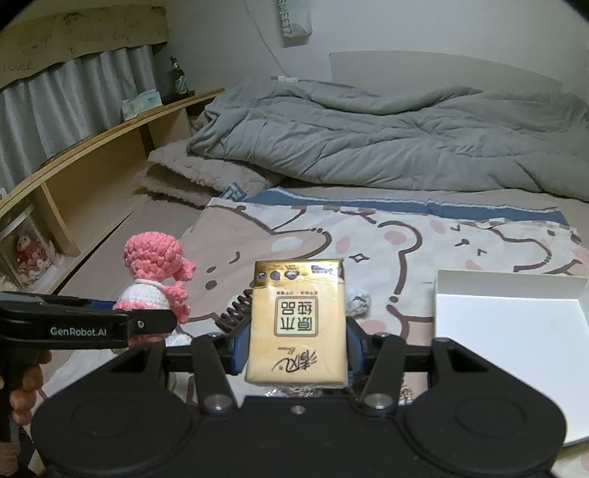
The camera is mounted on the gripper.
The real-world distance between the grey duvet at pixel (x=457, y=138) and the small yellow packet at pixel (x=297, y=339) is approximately 851 millimeters.
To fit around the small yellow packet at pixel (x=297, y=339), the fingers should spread 44 millimeters.
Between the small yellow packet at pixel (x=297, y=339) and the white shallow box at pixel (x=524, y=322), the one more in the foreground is the small yellow packet.
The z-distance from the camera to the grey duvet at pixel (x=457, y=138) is 693 millimeters.
